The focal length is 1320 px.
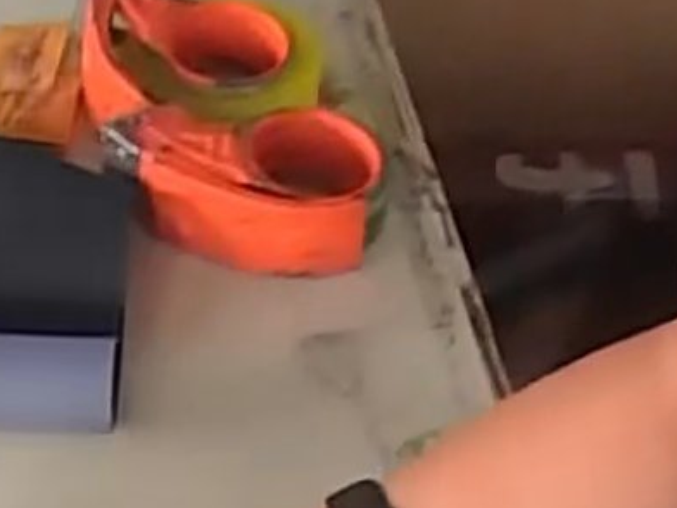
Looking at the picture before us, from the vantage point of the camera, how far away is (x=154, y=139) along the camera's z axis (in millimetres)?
737

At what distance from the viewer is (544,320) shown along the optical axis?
1.548 metres

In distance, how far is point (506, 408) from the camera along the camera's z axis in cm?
51.0

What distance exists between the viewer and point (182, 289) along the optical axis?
2.438 feet

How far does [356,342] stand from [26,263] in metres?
0.188

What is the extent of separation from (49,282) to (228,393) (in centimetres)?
12.4

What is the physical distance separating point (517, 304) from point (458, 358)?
824 mm

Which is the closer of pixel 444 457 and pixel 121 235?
pixel 444 457

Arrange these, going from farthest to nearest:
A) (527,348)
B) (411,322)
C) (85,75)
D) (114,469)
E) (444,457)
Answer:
(527,348), (85,75), (411,322), (114,469), (444,457)

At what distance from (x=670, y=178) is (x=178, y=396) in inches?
39.26

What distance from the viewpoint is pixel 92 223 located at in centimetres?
74.8

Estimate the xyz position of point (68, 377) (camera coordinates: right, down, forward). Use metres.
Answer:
(-0.135, 0.062, 0.655)

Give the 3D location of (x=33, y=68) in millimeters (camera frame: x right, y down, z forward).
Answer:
(-207, -126, 879)

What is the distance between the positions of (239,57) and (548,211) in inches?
29.43

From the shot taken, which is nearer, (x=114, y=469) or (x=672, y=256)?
(x=114, y=469)

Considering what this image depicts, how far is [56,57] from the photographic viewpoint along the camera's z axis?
0.883 metres

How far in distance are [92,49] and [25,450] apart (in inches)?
11.85

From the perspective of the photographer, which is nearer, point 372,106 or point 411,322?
point 411,322

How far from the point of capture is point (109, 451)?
65.3 centimetres

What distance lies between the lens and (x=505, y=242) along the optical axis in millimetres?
1538

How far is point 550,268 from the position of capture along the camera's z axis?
155.0cm

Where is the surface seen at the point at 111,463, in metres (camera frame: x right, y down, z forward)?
(-0.112, 0.103, 0.648)

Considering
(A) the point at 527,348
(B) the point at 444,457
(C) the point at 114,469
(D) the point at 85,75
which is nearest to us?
(B) the point at 444,457
